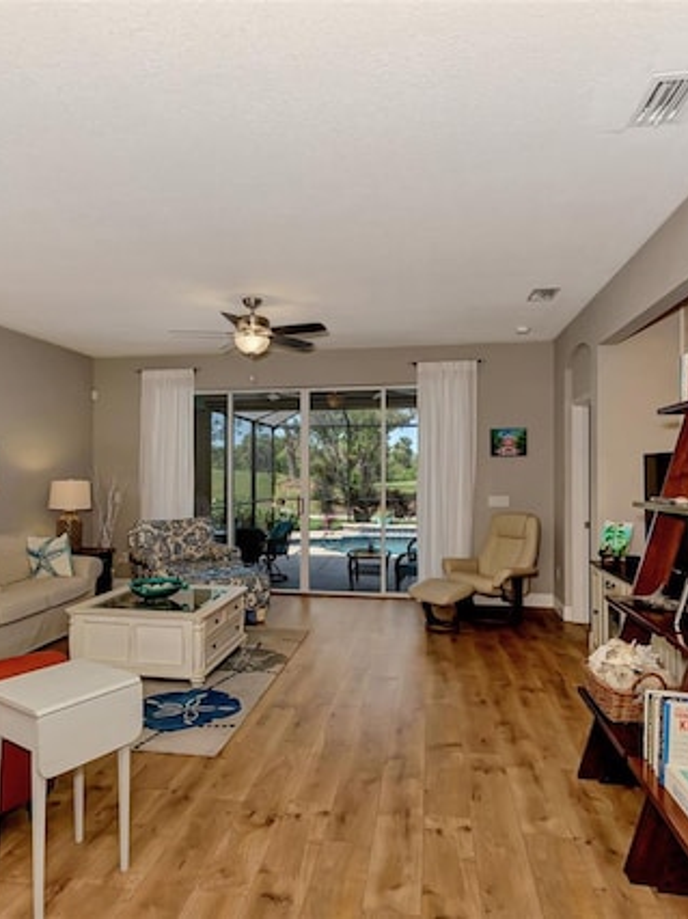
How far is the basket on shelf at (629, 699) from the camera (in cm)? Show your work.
Opposite edges: (582, 684), (667, 687)
Physical span ≈ 33.4 cm
Span in pixels = √((667 − 582)² + (687 − 684)²) = 85 px
Focal length ≈ 620 px
Depth = focal length × physical span ÷ span in pixels = 620 × 33.4 ÷ 85 = 243.6 cm
